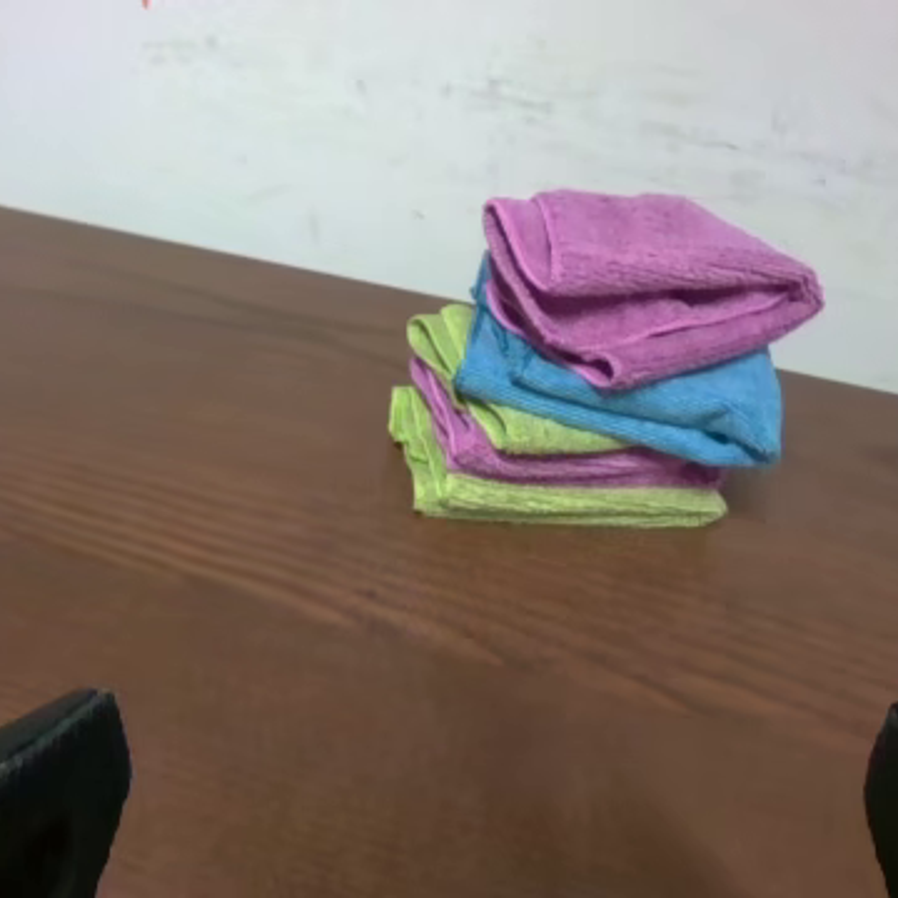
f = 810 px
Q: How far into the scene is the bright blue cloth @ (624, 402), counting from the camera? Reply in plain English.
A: The camera is separated from the bright blue cloth @ (624, 402) by 369 mm.
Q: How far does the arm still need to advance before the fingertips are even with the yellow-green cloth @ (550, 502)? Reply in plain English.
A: For the fingertips to be even with the yellow-green cloth @ (550, 502), the arm must advance 274 mm.
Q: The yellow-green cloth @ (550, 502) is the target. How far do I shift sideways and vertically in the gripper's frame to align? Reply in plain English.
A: The in-plane displacement from the gripper axis to the yellow-green cloth @ (550, 502) amounts to 28 mm right and 125 mm down.
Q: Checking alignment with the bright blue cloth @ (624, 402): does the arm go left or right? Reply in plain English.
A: To reach the bright blue cloth @ (624, 402), the hand has to go right.
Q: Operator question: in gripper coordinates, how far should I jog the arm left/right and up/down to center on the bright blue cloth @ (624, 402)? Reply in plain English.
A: To center the bright blue cloth @ (624, 402) on the tool axis, the gripper moves 60 mm right and 71 mm down.
